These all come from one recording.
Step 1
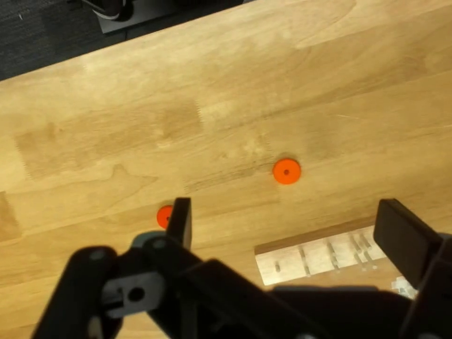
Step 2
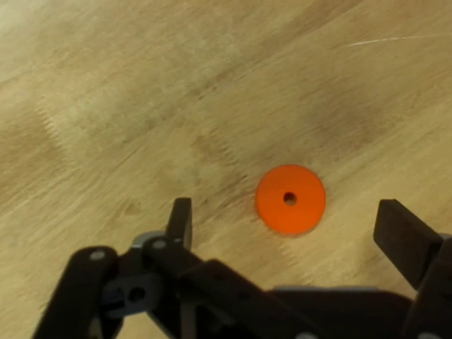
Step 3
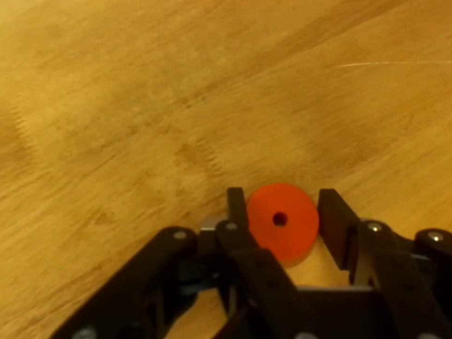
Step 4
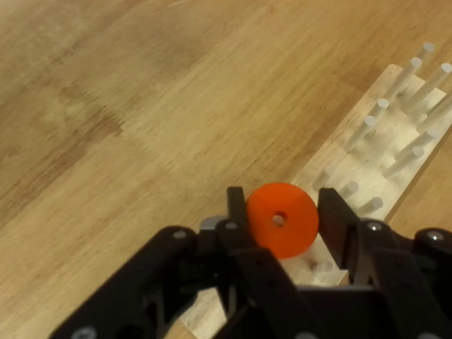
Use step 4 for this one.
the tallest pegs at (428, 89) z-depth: 205 mm.
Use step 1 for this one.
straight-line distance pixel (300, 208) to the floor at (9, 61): 1230 mm.
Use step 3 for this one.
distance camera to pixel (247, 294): 86 mm.
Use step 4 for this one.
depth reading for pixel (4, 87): 248 mm.
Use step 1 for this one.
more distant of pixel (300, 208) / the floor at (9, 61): The floor at (9, 61).
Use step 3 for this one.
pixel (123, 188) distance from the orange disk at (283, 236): 85 mm.
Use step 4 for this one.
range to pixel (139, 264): 102 mm.
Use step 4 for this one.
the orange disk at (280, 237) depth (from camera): 166 mm.
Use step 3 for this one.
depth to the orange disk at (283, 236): 166 mm.
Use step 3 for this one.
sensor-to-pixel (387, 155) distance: 192 mm.
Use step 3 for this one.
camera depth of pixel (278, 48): 210 mm.
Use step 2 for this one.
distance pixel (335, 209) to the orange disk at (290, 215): 28 mm.
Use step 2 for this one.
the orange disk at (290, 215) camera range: 186 mm.
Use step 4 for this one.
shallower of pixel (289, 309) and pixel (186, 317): Pixel (289, 309).
